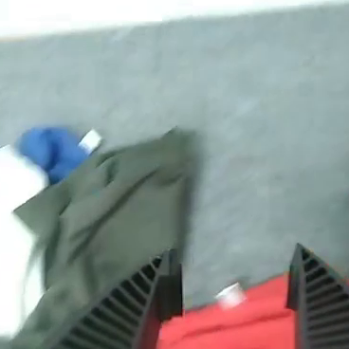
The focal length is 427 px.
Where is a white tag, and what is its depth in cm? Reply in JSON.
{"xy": [229, 295], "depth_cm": 33.8}
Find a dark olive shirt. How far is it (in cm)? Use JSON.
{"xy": [109, 216], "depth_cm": 34.1}
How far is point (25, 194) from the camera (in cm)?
36.3
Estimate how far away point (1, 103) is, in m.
0.45
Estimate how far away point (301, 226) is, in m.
0.35
